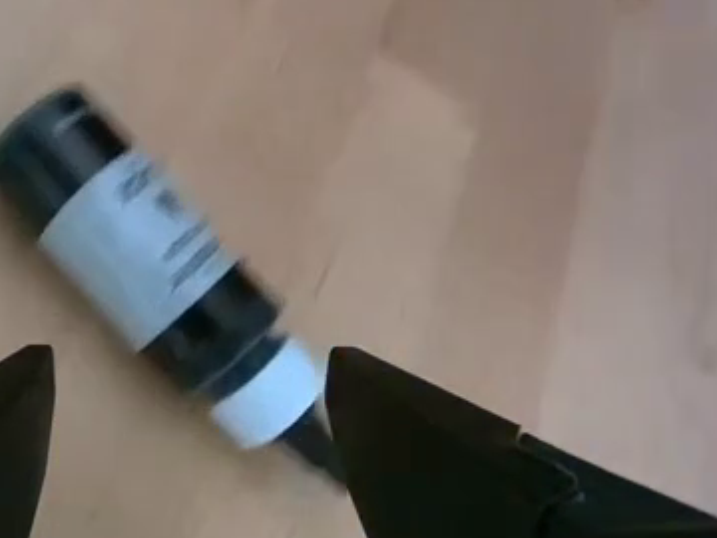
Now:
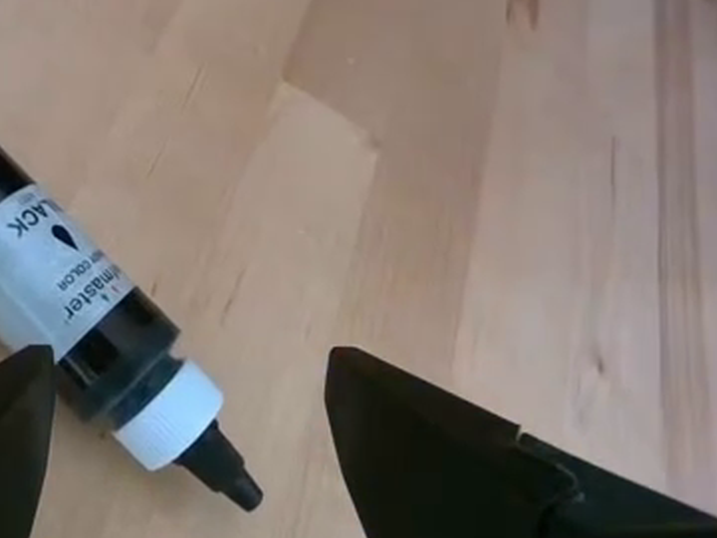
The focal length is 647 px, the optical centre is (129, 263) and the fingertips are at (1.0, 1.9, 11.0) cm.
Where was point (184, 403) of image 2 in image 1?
[283, 382]
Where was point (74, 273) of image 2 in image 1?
[177, 245]
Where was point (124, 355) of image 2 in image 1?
[226, 330]
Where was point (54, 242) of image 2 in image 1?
[157, 212]
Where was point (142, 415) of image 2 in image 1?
[241, 392]
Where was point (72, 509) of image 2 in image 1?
[164, 483]
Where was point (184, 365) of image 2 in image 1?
[287, 342]
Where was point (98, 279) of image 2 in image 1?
[201, 252]
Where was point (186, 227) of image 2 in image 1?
[279, 201]
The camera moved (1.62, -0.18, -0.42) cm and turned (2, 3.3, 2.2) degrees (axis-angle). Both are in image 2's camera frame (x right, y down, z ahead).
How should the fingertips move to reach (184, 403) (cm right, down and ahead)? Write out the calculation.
Match in image 1: (283, 382)
Lens distortion: small
Without the rotation = (283, 382) rotated by (-2, -3.3, -2.2) degrees = (250, 399)
Disparity in x = 250 - 184 = 66 px
Pixels from centre = 250 - 129 = 121 px
Depth = (focal length * move right - pixels from centre * move ahead) / disparity = (647 * 1.62 - 121 * (-0.42)) / 66 = (1048.14 - (-50.82)) / 66 = 1098.96 / 66 = 16.7 cm
Right of the camera = (x - centre x) * depth / focal length = (184 - 129) * 16.7 / 647 = 1.4 cm
Down from the camera = (y - centre y) * depth / focal length = (403 - 263) * 16.7 / 647 = 3.6 cm
Offset = (right, down, depth) - fingertips = (1.4, 3.6, 16.7) - (1.0, 1.9, 11.0) = (0.4, 1.7, 5.7) cm
Between the fingers? no
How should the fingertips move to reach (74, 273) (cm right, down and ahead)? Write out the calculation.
Match in image 1: (177, 245)
Lens distortion: small
Without the rotation = (177, 245) rotated by (-2, -3.3, -2.2) degrees = (139, 266)
Disparity in x = 139 - 74 = 65 px
Pixels from centre = 139 - 129 = 10 px
Depth = (focal length * move right - pixels from centre * move ahead) / disparity = (647 * 1.62 - 10 * (-0.42)) / 65 = (1048.14 - (-4.2)) / 65 = 1052.34 / 65 = 16.2 cm
Right of the camera = (x - centre x) * depth / focal length = (74 - 129) * 16.2 / 647 = -1.4 cm
Down from the camera = (y - centre y) * depth / focal length = (273 - 263) * 16.2 / 647 = 0.3 cm
Offset = (right, down, depth) - fingertips = (-1.4, 0.3, 16.2) - (1.0, 1.9, 11.0) = (-2.4, -1.6, 5.2) cm
Between the fingers? no
